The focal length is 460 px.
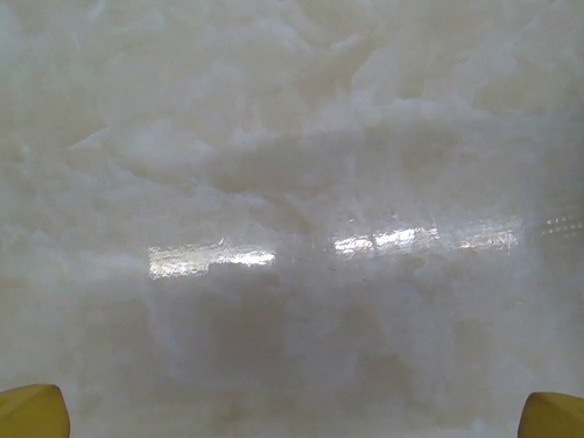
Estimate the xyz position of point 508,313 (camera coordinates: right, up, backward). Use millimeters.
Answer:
(104, -45, -216)

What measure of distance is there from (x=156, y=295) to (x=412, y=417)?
0.137 m

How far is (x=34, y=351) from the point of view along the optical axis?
0.721ft

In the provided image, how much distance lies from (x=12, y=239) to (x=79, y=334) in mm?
57

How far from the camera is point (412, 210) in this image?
218mm

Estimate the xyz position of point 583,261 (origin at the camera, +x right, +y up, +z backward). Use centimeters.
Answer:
(13.9, -2.0, -21.6)

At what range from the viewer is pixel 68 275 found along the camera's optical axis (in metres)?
0.220

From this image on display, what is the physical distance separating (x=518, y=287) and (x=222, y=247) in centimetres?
14.2

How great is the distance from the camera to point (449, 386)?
0.709ft

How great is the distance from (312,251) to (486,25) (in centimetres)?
13.3

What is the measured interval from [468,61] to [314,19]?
75mm

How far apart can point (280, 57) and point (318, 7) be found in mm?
29

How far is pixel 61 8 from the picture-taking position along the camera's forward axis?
22.2cm

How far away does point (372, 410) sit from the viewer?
0.216 meters

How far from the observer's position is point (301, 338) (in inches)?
8.57

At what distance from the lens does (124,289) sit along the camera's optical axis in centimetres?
21.9

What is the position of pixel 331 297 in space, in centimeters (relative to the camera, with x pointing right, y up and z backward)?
(1.9, -3.8, -21.8)

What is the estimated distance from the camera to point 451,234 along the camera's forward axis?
21.7 cm
